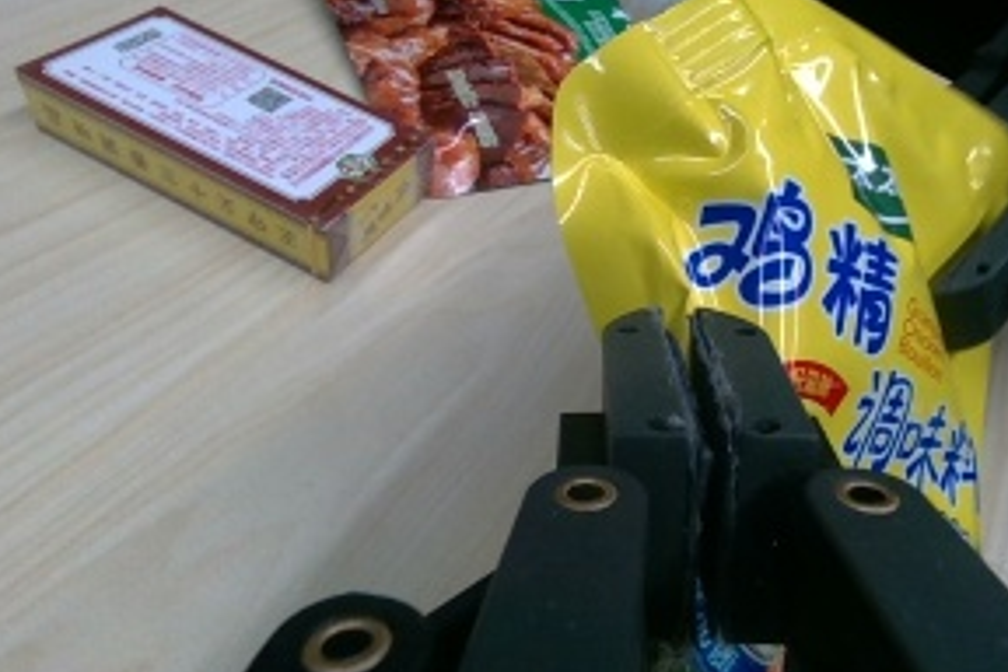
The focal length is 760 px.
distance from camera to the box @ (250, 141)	243 mm
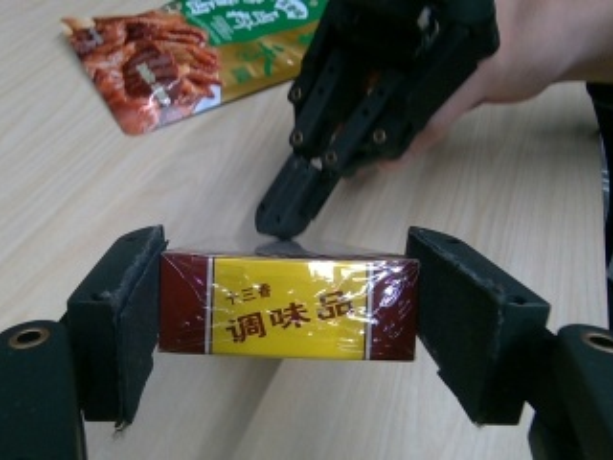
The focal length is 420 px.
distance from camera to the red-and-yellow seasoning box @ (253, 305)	87 mm
